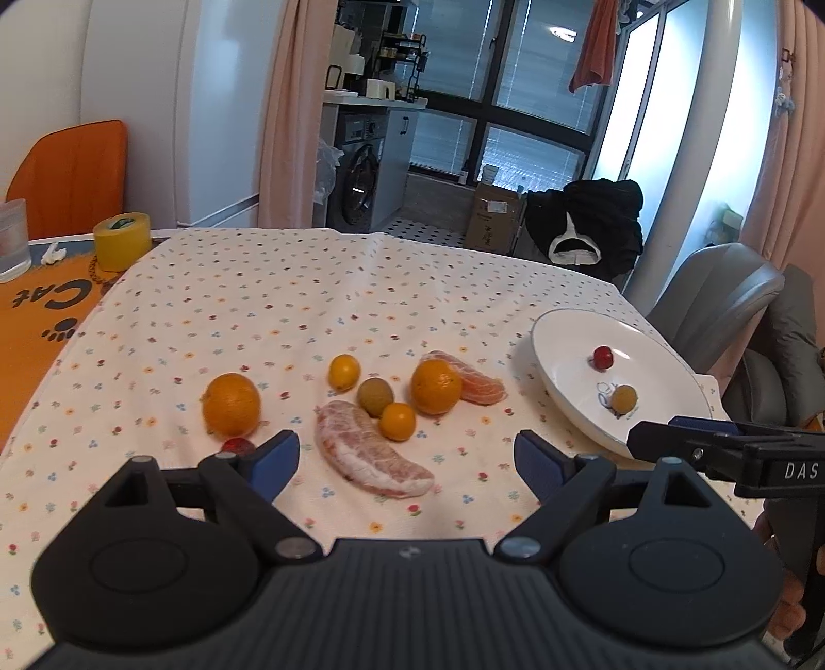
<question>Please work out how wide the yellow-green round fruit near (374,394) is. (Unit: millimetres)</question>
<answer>24 mm</answer>
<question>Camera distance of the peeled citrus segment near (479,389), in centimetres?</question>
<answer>29.2 cm</answer>
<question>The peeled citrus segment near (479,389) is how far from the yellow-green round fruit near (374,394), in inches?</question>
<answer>3.3 in</answer>
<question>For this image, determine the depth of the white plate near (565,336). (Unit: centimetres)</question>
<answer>37.1 cm</answer>
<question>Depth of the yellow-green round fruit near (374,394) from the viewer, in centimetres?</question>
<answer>26.4 cm</answer>
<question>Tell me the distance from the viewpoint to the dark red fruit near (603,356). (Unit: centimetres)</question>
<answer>35.8 cm</answer>
